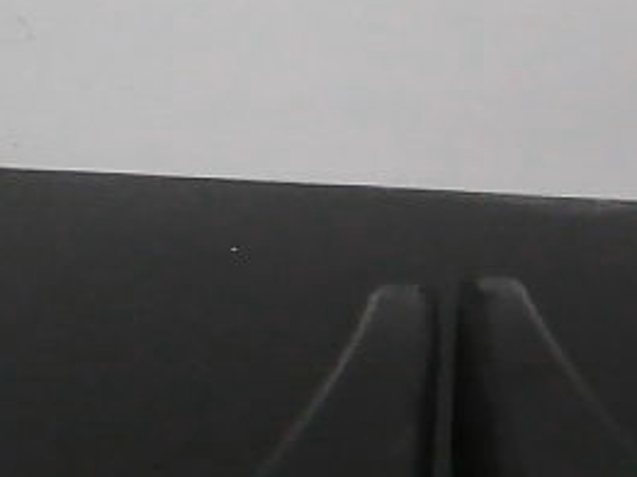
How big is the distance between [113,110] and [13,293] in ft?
0.69

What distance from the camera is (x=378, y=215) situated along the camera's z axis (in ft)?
2.71

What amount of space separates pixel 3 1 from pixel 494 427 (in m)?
0.83

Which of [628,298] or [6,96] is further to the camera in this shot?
[6,96]

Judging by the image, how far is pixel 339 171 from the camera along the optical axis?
0.89m

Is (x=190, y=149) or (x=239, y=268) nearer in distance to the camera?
(x=239, y=268)

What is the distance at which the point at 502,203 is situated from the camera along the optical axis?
33.73 inches

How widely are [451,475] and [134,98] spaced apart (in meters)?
0.81

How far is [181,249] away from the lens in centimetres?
77.7

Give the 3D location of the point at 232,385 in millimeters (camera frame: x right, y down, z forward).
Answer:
(-42, 72, 628)

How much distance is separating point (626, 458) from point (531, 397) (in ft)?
0.03

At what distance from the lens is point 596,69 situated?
33.28 inches

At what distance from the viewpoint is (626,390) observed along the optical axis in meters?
0.63

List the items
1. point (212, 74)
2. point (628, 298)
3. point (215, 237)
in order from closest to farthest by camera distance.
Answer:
point (628, 298) → point (215, 237) → point (212, 74)

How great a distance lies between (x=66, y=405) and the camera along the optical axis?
2.014ft

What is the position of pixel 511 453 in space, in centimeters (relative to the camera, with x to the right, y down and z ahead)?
(1.4, 1.5, 9.0)

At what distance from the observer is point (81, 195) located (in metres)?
0.86

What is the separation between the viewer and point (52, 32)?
877 millimetres

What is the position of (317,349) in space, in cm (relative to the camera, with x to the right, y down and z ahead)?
(0.0, 5.8, 66.4)

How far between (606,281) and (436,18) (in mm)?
228

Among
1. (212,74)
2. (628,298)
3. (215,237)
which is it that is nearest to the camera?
(628,298)

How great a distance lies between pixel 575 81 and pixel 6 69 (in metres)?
0.41
